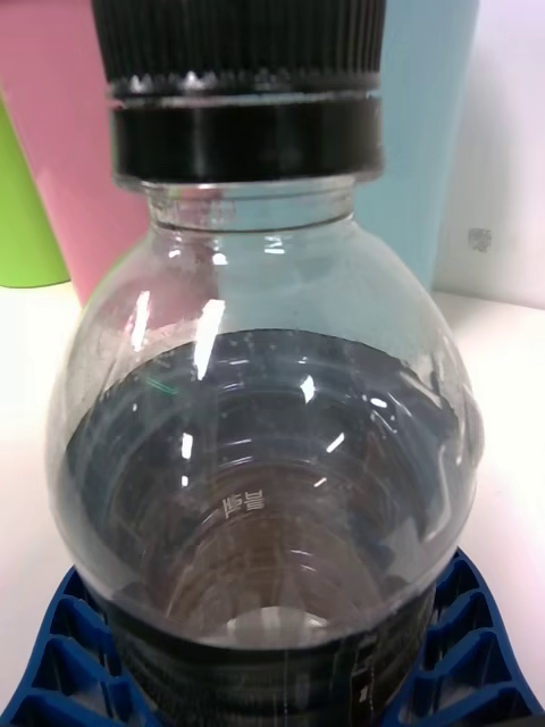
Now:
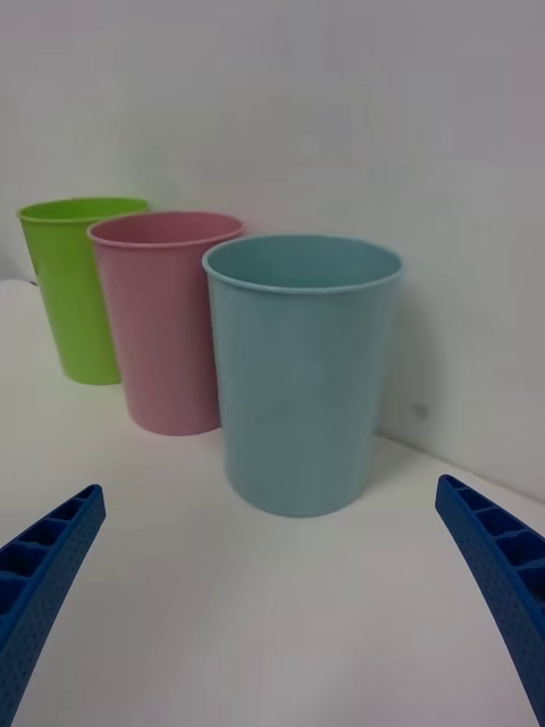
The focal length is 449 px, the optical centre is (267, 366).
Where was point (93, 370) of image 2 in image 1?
[26, 267]
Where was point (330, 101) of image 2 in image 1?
out of view
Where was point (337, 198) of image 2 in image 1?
out of view
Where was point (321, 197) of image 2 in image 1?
out of view
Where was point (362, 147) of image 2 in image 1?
out of view
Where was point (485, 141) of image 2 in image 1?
out of view
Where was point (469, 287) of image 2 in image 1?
out of view
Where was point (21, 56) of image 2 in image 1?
out of view
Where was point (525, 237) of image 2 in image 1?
out of view
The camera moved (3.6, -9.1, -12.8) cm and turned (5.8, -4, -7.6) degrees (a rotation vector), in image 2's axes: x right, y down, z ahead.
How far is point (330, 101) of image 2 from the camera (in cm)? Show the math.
In image 1: out of view, so can't triangulate
Depth ≈ 41.0 cm
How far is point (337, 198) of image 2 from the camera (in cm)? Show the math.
In image 1: out of view, so can't triangulate
Depth ≈ 44.4 cm
